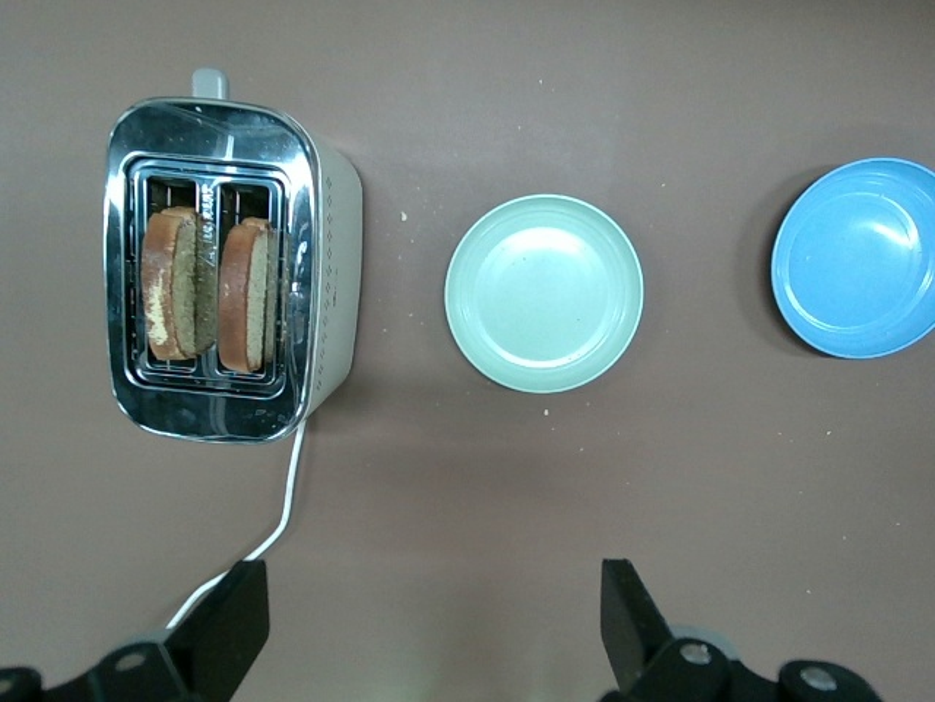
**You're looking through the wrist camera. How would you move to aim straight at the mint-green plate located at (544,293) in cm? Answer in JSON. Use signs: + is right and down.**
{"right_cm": 8.3, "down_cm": -9.1}

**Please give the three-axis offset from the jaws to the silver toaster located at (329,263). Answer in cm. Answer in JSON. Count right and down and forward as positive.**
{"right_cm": -10.1, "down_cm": -11.0, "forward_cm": 28.6}

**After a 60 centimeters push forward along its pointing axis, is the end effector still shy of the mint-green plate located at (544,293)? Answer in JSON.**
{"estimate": false}

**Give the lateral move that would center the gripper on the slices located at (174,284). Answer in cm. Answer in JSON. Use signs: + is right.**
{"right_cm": -18.5}

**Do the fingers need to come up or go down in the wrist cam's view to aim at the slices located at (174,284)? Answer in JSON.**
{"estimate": "up"}

